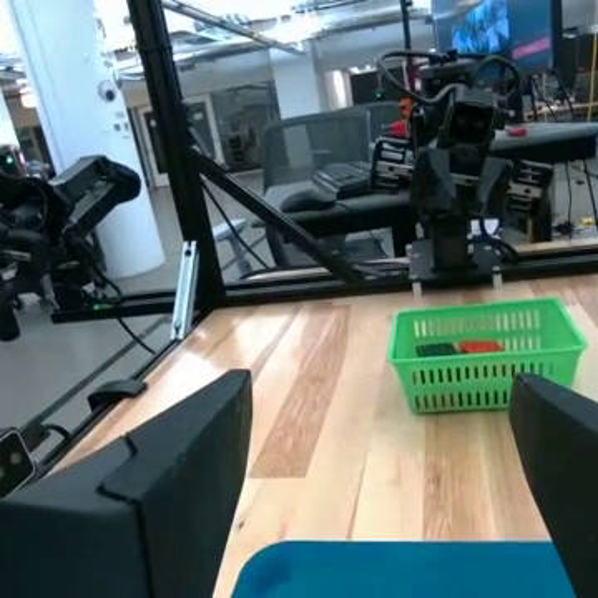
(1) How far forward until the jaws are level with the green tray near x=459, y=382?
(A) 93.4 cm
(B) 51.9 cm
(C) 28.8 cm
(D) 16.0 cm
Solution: (C)
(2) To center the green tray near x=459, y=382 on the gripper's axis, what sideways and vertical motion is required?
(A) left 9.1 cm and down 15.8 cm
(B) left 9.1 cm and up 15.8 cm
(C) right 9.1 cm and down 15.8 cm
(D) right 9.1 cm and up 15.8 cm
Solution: (C)
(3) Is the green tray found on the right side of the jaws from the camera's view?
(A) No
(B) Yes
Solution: (B)
